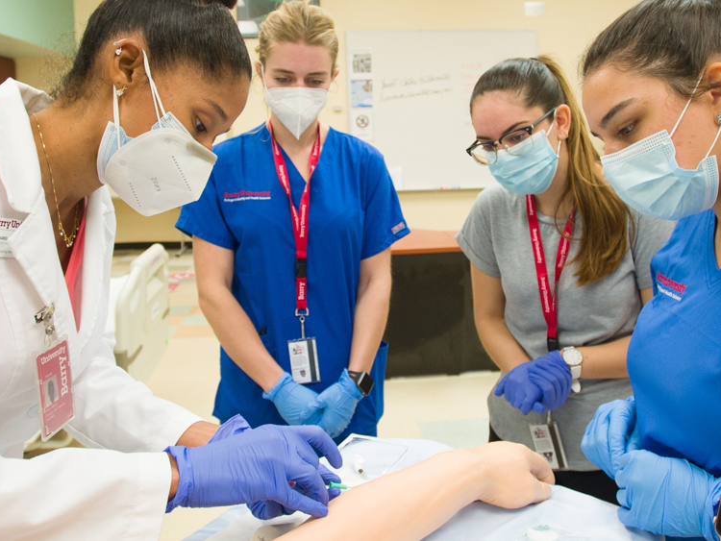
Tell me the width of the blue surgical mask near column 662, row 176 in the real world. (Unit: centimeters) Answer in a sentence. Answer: The real width of the blue surgical mask near column 662, row 176 is roughly 15.2 centimeters.
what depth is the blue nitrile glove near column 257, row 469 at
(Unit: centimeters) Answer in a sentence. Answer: The scene depth at the blue nitrile glove near column 257, row 469 is 69.0 centimeters.
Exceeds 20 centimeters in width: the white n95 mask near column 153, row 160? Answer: No
